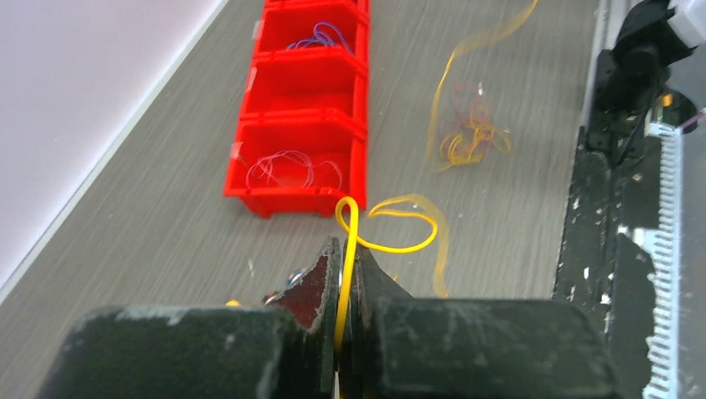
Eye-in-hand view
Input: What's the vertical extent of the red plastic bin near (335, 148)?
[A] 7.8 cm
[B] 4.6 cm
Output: A
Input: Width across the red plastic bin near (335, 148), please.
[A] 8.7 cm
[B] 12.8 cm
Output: B
